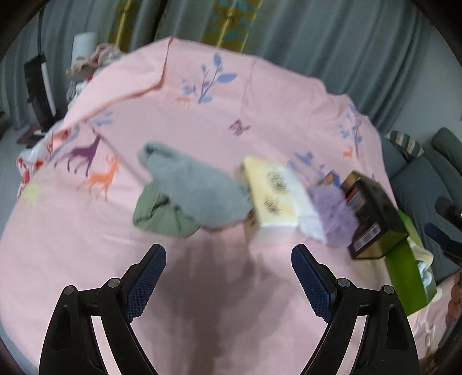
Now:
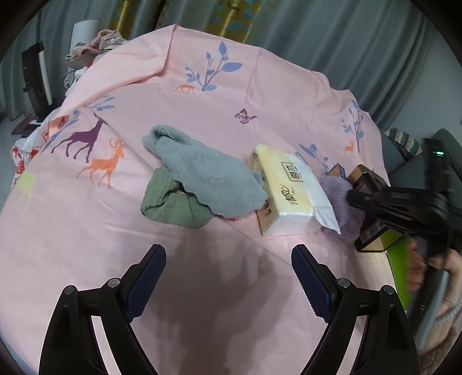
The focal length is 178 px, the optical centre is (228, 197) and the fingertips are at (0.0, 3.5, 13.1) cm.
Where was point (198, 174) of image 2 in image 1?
[184, 187]
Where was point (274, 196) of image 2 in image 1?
[257, 207]
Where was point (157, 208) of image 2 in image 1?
[147, 220]
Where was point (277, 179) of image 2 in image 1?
[261, 190]
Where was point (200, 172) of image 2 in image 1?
[186, 186]
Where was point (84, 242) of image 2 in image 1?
[82, 249]
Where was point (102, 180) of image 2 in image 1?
[99, 193]
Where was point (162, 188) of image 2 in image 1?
[151, 201]
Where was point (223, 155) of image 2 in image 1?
[209, 168]
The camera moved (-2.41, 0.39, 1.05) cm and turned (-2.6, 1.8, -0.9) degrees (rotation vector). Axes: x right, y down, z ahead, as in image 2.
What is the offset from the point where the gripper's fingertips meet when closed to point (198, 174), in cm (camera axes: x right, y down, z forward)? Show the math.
Same point in image 1: (184, 187)
Lens distortion: small
Without the rotation = (184, 187) rotated by (2.6, -1.8, 0.9) degrees = (178, 178)
Shift in x = 178 − 198 = -20 px
Pixels from centre = 178 − 228 = -50 px
Depth = (focal length × move right − pixels from centre × move ahead) / shift = (178 × (-2.41) − (-50) × 1.05) / (-20) = (-428.98 − (-52.5)) / (-20) = -376.48 / (-20) = 18.8 cm
Right of the camera = (x − centre x) × depth / focal length = (198 − 228) × 18.8 / 178 = -3.2 cm
Down from the camera = (y − centre y) × depth / focal length = (174 − 197) × 18.8 / 178 = -2.4 cm
Offset = (right, down, depth) − fingertips = (-3.2, -2.4, 18.8) − (0.0, 3.5, 13.1) = (-3.2, -5.9, 5.7) cm
Between the fingers? no
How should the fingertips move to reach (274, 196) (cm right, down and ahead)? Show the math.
Same point in image 1: (257, 207)
Lens distortion: small
Without the rotation = (257, 207) rotated by (2.6, -1.8, 0.9) degrees = (251, 199)
Shift in x = 251 − 274 = -23 px
Pixels from centre = 251 − 228 = 23 px
Depth = (focal length × move right − pixels from centre × move ahead) / shift = (178 × (-2.41) − 23 × 1.05) / (-23) = (-428.98 − 24.15) / (-23) = -453.13 / (-23) = 19.7 cm
Right of the camera = (x − centre x) × depth / focal length = (274 − 228) × 19.7 / 178 = 5.1 cm
Down from the camera = (y − centre y) × depth / focal length = (196 − 197) × 19.7 / 178 = -0.1 cm
Offset = (right, down, depth) − fingertips = (5.1, -0.1, 19.7) − (0.0, 3.5, 13.1) = (5.1, -3.6, 6.6) cm
Between the fingers? no
